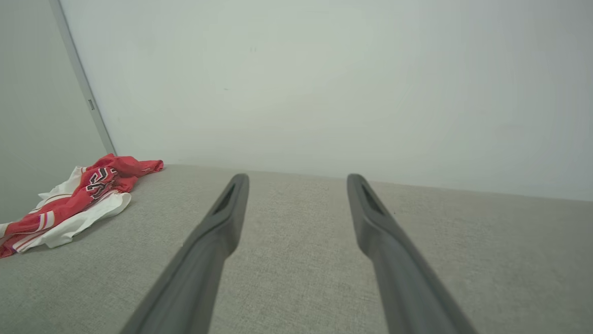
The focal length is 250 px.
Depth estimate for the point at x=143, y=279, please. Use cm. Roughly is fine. 28 cm.
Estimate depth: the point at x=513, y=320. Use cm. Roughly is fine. 20 cm.
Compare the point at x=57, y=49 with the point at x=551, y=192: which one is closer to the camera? The point at x=551, y=192.
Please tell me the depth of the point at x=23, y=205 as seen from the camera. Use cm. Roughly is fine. 72 cm.
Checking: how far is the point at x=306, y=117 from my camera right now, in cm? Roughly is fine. 63 cm.
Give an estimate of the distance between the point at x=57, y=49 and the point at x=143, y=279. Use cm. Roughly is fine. 94 cm.
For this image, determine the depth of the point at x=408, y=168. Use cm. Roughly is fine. 59 cm.
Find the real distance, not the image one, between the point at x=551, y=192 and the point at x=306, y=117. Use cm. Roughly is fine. 56 cm.
